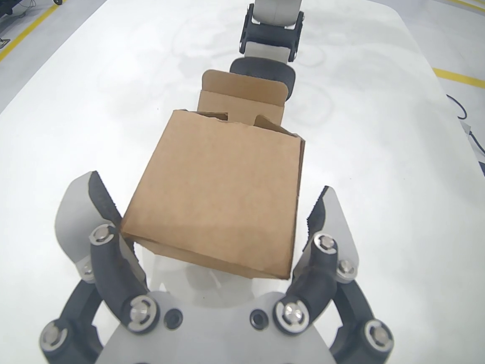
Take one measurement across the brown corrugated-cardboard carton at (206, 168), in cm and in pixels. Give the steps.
Physical size ≈ 8.1 cm
Opposite edges: (150, 158), (299, 186)
Size in pixels = √((299 - 150)² + (186 - 158)²) = 152 px
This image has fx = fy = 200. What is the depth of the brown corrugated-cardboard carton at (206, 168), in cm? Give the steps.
Distance = focal length · physical size / size in pixels = 200 · 8.1 / 152 = 10.7 cm
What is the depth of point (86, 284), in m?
0.08
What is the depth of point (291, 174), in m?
0.11
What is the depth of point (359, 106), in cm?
25.2
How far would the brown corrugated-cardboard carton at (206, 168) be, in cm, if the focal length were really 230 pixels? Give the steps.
Distance = focal length · physical size / size in pixels = 230 · 8.1 / 152 = 12.3 cm
